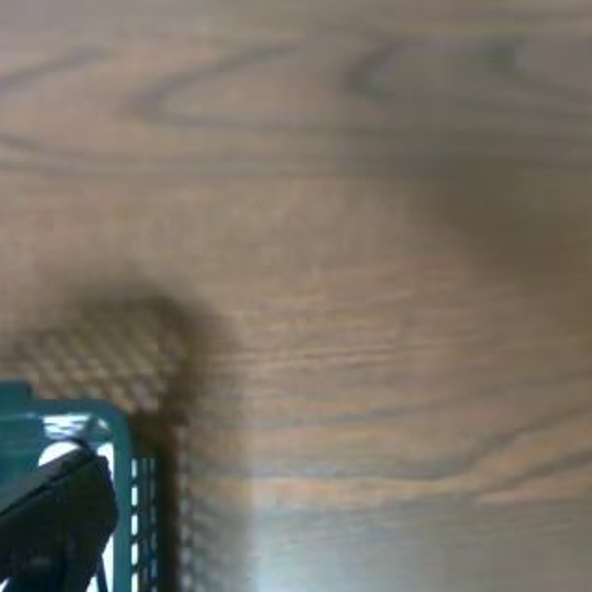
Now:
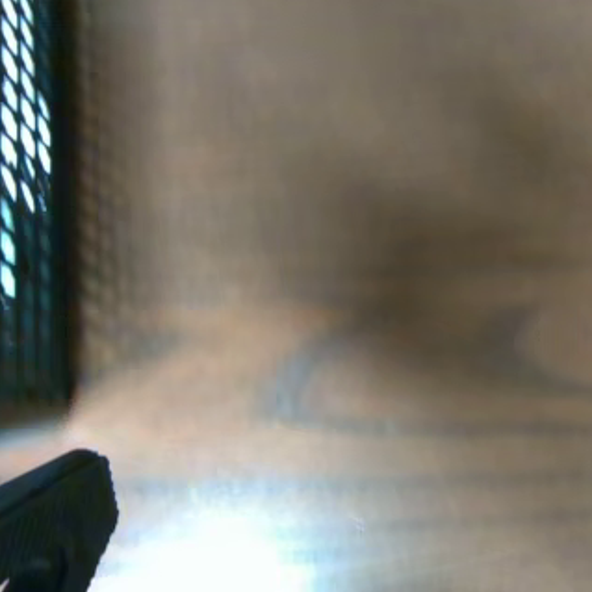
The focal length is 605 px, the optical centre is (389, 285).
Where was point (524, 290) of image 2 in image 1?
out of view
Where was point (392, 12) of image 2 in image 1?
[478, 550]
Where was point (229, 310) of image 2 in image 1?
out of view
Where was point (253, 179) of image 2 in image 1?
out of view
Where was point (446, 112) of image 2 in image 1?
out of view
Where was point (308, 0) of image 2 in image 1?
[399, 537]
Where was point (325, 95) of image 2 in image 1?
out of view
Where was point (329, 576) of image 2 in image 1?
out of view
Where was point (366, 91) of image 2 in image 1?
out of view
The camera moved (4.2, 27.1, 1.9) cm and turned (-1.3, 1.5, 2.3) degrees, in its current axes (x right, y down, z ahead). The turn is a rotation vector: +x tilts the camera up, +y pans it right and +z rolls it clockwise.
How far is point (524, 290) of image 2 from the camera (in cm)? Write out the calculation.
Match in image 1: out of view, so can't triangulate
Depth by eye ≈ 27.4 cm
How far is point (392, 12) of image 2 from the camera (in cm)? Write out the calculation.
Match in image 1: (478, 550)
Lens distortion: small
Without the rotation = (478, 550) rotated by (1.3, -1.5, -2.3) degrees = (471, 529)
Parallax in y = 529 - 12 = 517 px
Pixels from centre = 529 - 285 = 244 px
Depth = (focal length · move down - pixels from centre · move ahead) / parallax = (605 · 27.1 - 244 · 1.9) / 517 = (16395.5 - 463.6) / 517 = 15931.9 / 517 = 30.8 cm
